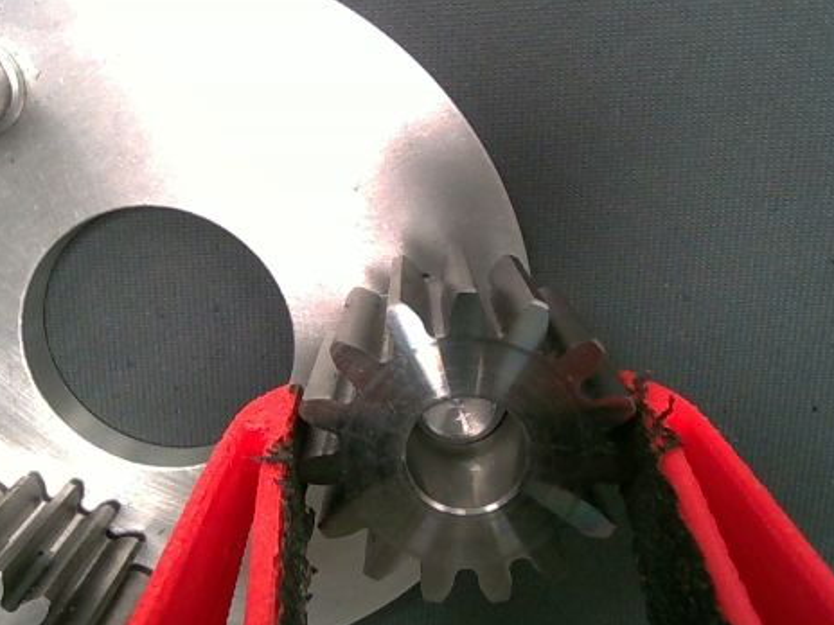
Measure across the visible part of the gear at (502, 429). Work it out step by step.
Actual span ≈ 3.5 cm
Opposite edges: (320, 429), (610, 429)
Span in the image = 610 - 320 = 290 px
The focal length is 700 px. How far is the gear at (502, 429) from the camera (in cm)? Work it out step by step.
Depth = focal length * actual span / span in the image = 700 * 3.5 / 290 = 8.4 cm
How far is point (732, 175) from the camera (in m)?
0.122
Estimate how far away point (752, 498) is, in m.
0.070
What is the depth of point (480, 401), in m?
0.088
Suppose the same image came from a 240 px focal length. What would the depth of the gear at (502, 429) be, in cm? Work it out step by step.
Depth = focal length * actual span / span in the image = 240 * 3.5 / 290 = 2.9 cm
